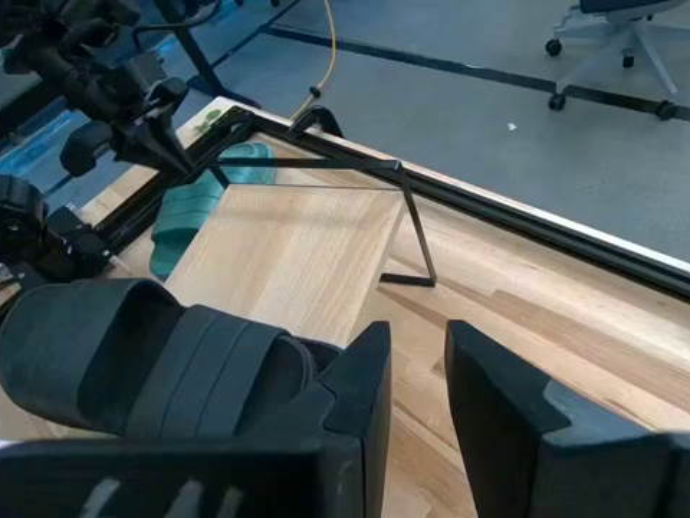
What distance separates the surface at <544, 383> from the camera? Reply in plain English. In this image, the depth of the surface at <544, 383> is roughly 72 mm.
Find the distance between the surface at <673, 177> and the camera. Reply in plain English. The surface at <673, 177> appears at a camera distance of 1499 mm.
How much is the distance from the surface at <191, 364> to the surface at <601, 156>? Reply in plain English. The surface at <601, 156> lies at a distance from the surface at <191, 364> of about 1775 mm.
The surface at <281, 301> farther than the surface at <191, 364> by? Reply in plain English. The surface at <281, 301> sits deeper in the scene than the surface at <191, 364>, by 87 mm.
what depth is the surface at <404, 79> at
Reply in plain English. The z-distance from the camera to the surface at <404, 79> is 2403 mm.
Say whether the surface at <22, 249> is located less than 400 mm from the camera that shot this. Write 1 for yes and 0 for no. 0
Tell me the distance between the camera and the surface at <601, 156>. Reply in plain English. The photo places the surface at <601, 156> at a depth of 1659 mm.
